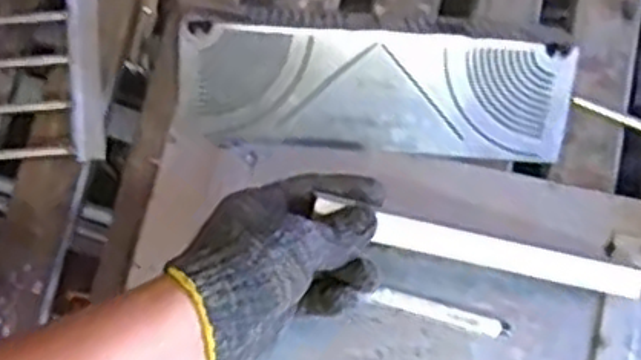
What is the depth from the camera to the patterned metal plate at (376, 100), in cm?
65.8
